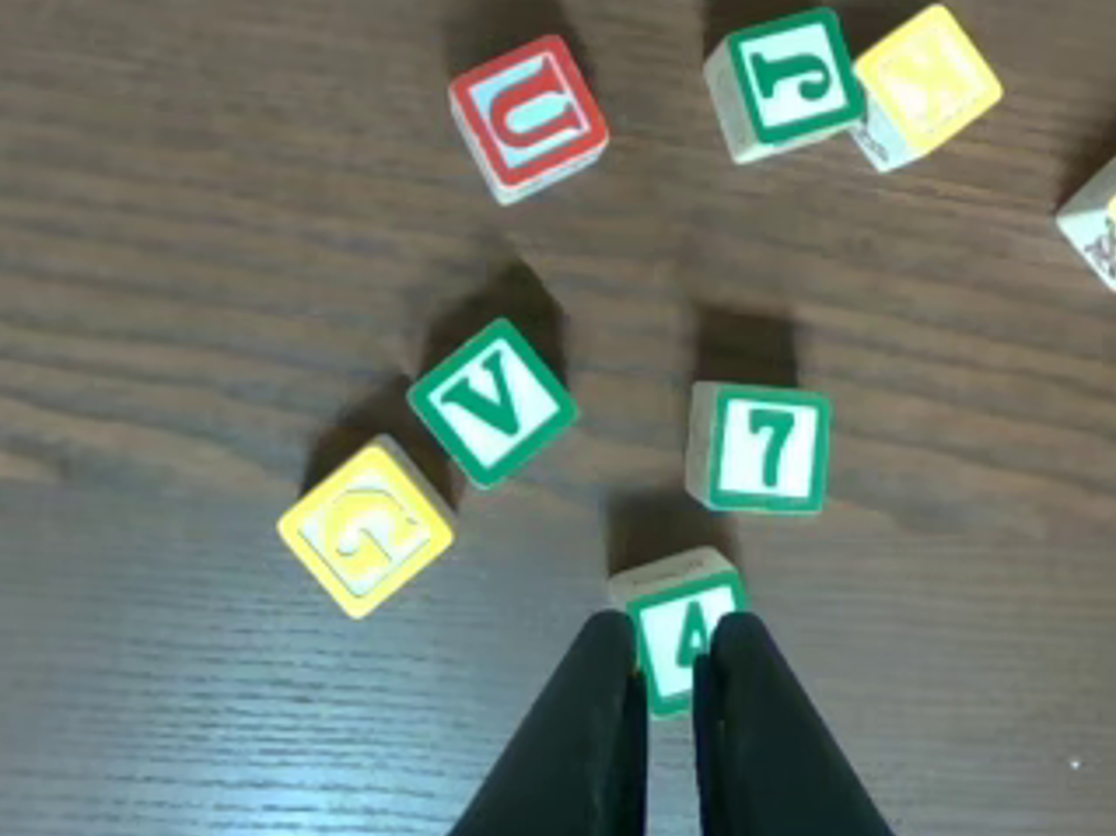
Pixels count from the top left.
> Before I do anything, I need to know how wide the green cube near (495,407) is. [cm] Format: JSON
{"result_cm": 3.0}
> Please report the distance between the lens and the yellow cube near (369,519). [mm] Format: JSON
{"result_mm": 265}
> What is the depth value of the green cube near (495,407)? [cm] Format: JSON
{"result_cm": 27.1}
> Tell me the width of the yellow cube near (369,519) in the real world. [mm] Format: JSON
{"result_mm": 33}
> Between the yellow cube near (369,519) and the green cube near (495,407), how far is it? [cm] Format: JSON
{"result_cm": 3.9}
